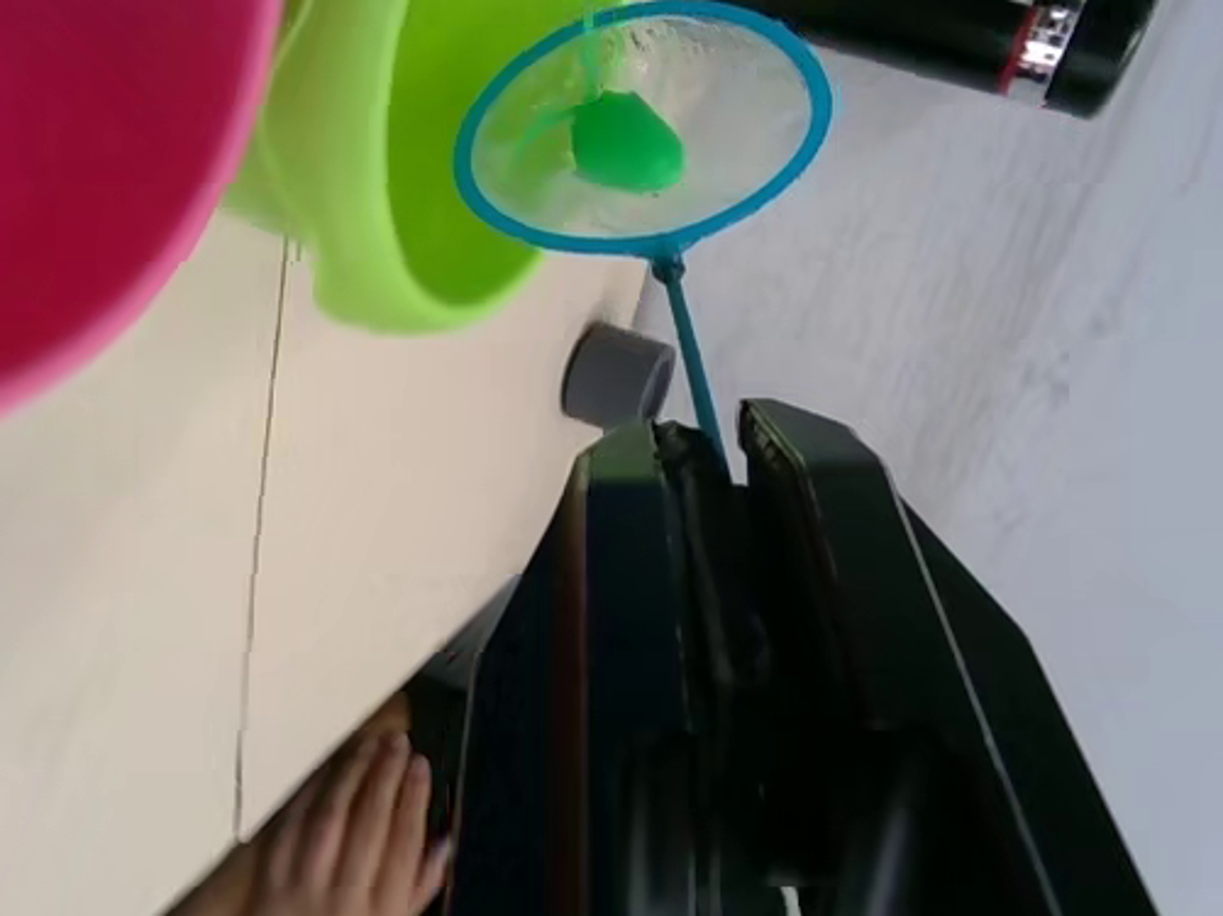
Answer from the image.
**Width of the green toy fish please. A rough figure will do. Spell it out.**
One inch.

**What depth does the camera see the green toy fish at? A rough figure will do. Spell it out.**
Eight inches.

